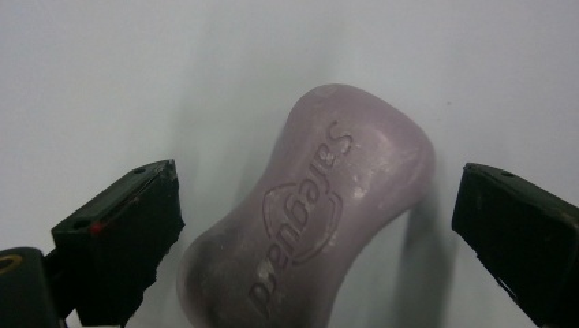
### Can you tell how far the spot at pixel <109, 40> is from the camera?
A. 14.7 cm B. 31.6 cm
A.

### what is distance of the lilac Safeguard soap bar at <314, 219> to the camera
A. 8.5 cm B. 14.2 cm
A.

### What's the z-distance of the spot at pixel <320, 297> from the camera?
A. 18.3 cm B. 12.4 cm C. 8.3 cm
C.

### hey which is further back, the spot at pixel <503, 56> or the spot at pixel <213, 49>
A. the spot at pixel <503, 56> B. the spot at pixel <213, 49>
B.

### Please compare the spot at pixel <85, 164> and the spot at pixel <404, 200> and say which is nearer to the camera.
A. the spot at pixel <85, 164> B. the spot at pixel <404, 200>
B.

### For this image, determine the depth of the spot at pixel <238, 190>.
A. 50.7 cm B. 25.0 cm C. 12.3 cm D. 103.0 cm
C.

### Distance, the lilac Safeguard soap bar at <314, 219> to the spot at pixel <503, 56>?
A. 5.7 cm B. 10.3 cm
B.

